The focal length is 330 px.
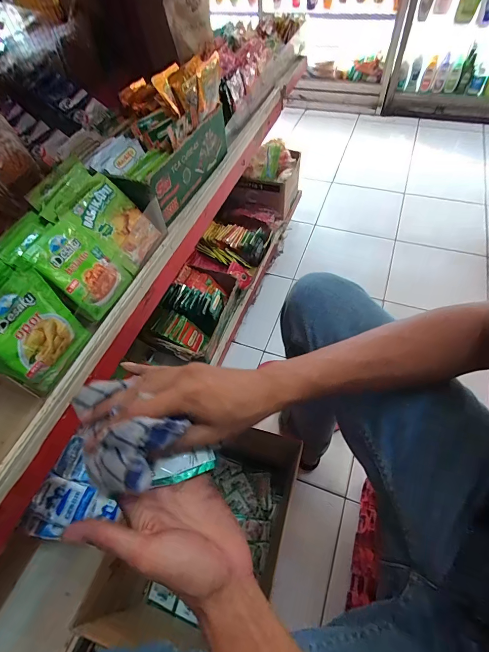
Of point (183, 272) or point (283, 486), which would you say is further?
point (183, 272)

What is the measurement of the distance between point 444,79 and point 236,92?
4.836 feet

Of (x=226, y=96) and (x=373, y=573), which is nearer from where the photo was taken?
(x=373, y=573)

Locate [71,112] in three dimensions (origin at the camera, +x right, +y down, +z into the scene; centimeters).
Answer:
(-34.0, -41.9, 64.0)

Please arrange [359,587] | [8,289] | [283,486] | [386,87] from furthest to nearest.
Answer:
[386,87], [283,486], [359,587], [8,289]

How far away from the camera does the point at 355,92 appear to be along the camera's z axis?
1598mm

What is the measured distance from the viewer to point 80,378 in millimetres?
407

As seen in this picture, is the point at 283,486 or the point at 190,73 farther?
the point at 283,486

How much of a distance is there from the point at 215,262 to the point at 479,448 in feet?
2.596

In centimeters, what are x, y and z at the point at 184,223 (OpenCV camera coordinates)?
(-10.3, -17.4, 55.3)

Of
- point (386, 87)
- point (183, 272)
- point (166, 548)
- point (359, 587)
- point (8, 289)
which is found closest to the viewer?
point (166, 548)

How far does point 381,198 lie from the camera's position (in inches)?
54.62

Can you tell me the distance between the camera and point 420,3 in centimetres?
125.9

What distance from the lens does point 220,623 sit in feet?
0.738

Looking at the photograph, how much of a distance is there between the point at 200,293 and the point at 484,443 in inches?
26.99

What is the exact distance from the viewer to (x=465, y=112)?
1.494 m

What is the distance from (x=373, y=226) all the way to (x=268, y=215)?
723 millimetres

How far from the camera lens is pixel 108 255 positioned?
0.449 meters

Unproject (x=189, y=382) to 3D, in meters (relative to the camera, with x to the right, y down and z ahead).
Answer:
(-0.051, 0.052, 0.300)

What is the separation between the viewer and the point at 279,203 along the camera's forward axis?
1088 mm

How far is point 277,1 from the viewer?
158.8 centimetres

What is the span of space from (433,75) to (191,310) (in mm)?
1692

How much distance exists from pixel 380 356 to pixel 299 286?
0.156m
